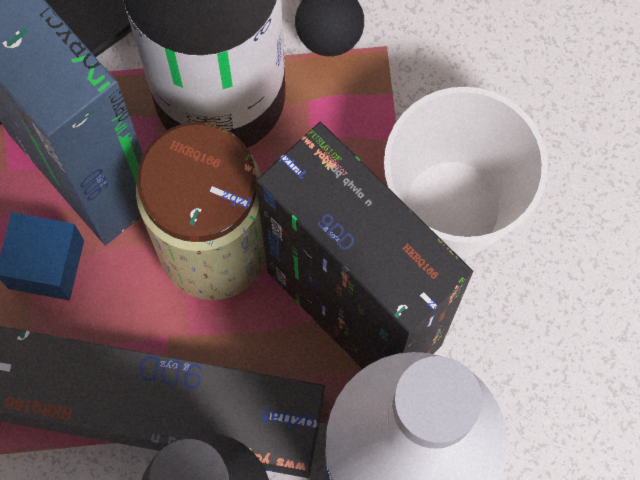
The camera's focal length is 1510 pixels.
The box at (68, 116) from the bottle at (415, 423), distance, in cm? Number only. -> 23.5
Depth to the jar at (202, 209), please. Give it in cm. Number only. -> 71.1
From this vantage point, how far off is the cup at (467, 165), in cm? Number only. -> 85.3
